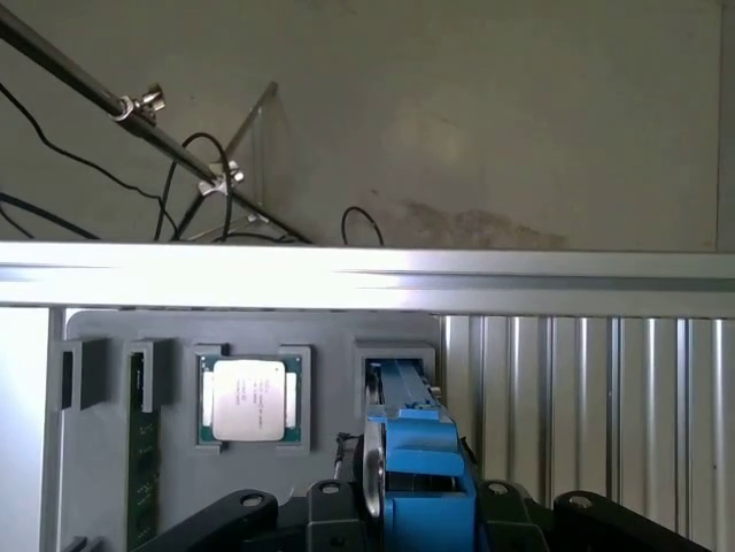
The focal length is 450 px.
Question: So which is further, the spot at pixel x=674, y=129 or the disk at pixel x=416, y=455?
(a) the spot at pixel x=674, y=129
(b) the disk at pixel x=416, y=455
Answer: a

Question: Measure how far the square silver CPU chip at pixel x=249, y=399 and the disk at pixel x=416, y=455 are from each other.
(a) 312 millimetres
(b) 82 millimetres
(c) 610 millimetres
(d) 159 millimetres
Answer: d

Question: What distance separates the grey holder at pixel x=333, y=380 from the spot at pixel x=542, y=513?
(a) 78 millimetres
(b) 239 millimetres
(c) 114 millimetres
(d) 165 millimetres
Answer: d

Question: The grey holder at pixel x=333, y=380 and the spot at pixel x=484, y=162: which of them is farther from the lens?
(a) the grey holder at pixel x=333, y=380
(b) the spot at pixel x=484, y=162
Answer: b

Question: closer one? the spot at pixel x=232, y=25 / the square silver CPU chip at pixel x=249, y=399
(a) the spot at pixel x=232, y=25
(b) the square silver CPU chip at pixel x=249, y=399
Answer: b

